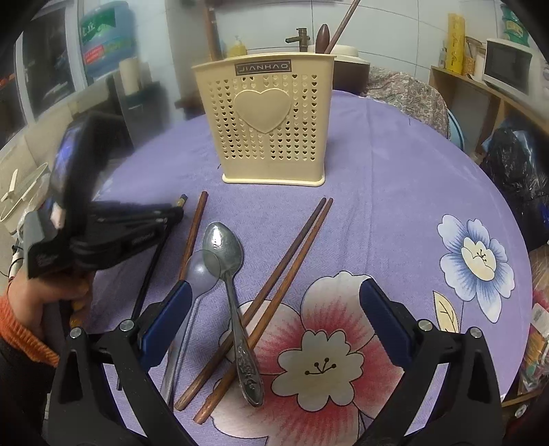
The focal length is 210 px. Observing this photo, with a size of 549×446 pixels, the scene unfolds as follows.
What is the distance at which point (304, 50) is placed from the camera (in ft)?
2.674

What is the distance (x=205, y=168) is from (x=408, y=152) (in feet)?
1.113

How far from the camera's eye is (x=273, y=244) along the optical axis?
0.648 ft

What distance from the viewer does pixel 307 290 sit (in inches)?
6.44

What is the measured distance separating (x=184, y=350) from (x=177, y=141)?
395 millimetres

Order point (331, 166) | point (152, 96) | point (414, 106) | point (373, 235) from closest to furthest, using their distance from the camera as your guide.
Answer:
1. point (373, 235)
2. point (331, 166)
3. point (414, 106)
4. point (152, 96)

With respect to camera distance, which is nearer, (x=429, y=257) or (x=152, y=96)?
(x=429, y=257)

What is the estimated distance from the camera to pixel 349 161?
28.5 cm

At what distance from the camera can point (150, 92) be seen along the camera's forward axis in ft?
2.224

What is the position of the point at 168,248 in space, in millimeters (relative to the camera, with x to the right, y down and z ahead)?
(-112, 28, 200)

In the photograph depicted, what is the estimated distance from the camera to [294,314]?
0.151m

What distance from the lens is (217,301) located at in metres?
0.161

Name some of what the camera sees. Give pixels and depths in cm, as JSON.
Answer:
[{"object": "spoon", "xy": [223, 245], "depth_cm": 18.0}, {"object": "holder", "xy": [273, 124], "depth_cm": 20.0}]

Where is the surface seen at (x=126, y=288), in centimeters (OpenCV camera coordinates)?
(-15.1, 6.8, 16.8)

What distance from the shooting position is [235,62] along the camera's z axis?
15.2 cm

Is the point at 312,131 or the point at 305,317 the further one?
the point at 312,131

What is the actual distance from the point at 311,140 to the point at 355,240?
0.368 feet

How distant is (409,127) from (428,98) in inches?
15.82
